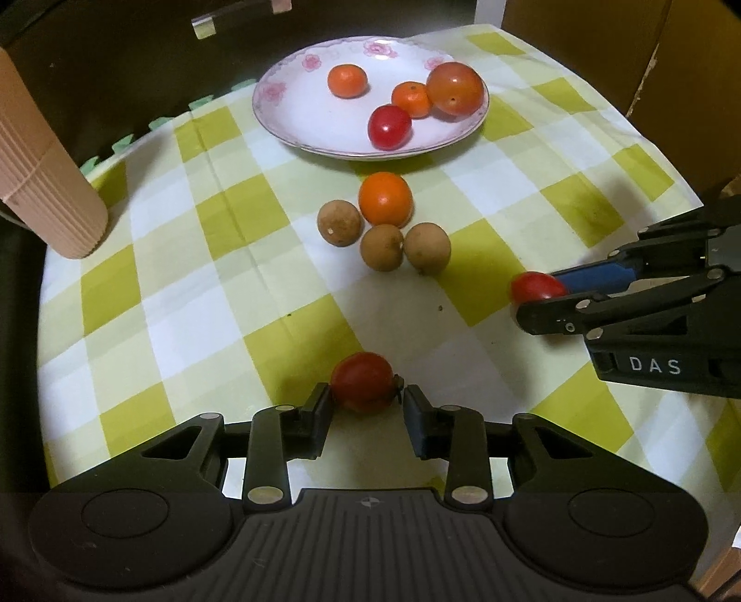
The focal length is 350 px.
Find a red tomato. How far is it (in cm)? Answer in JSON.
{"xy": [363, 382], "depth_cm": 14.0}
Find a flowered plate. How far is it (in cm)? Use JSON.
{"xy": [287, 110], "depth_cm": 23.4}
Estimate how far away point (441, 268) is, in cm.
18.5
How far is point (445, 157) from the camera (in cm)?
23.0
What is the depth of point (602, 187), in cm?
22.2
